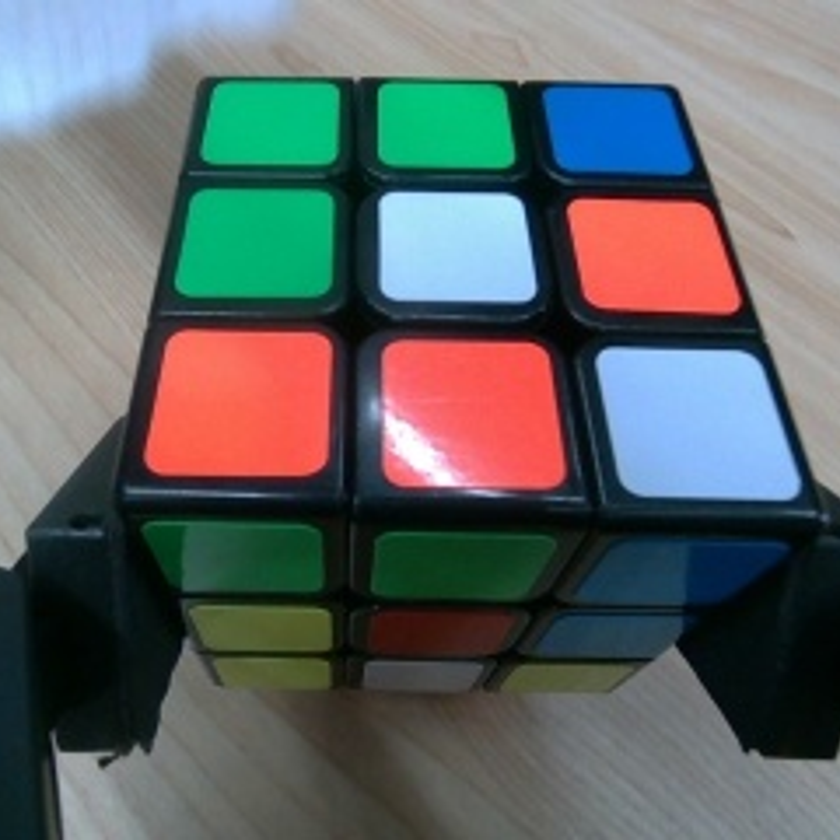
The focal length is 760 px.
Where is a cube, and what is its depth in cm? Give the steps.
Pixel: (460, 299)
Opposite edges: (134, 385), (778, 385)
Size in pixels = 778 − 134 = 644 px
Real size ≈ 5.0 cm
Depth = focal length × real size ÷ size in pixels = 760 × 5.0 ÷ 644 = 5.9 cm
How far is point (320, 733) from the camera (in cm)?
12.4
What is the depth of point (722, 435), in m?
0.056
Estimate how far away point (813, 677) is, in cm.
6.4
